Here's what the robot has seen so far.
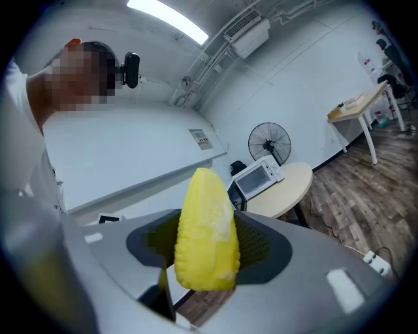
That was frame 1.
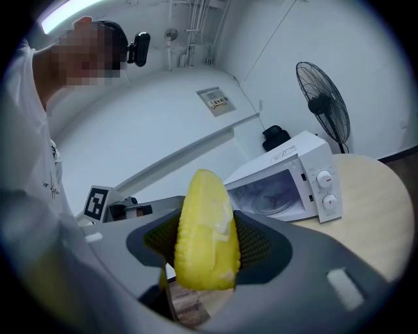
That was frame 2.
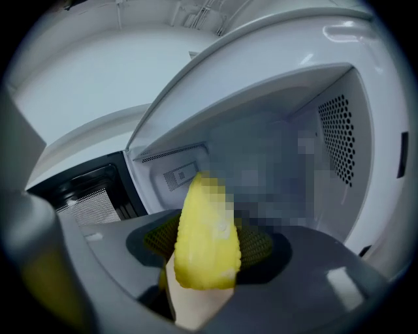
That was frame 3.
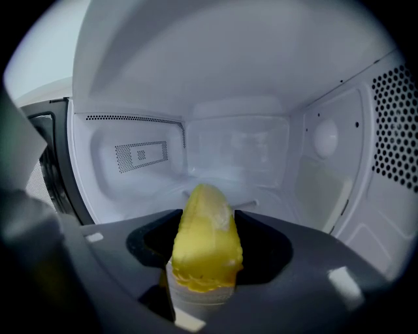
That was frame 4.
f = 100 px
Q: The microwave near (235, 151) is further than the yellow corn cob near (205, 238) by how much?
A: 0.20 metres
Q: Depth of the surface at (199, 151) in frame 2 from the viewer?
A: 1.29 metres
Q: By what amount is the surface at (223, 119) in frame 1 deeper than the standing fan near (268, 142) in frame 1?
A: 0.85 metres
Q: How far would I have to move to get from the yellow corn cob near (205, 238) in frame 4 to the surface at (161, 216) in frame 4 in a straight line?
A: 0.04 metres
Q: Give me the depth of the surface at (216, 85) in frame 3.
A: 0.05 metres
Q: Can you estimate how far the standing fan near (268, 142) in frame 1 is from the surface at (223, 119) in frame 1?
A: 1.31 metres
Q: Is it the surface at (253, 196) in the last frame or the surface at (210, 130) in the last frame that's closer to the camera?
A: the surface at (253, 196) in the last frame
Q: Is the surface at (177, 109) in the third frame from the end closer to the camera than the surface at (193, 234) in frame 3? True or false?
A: false
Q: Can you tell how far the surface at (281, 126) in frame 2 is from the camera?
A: 1.33 metres
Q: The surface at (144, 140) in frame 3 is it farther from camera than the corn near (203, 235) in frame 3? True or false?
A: true
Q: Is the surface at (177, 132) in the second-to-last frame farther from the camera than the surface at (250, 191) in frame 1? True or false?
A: false
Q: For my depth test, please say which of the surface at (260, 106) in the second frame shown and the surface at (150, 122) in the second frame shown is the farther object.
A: the surface at (260, 106) in the second frame shown
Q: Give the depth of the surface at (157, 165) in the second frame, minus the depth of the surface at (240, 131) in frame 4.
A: 0.87 metres
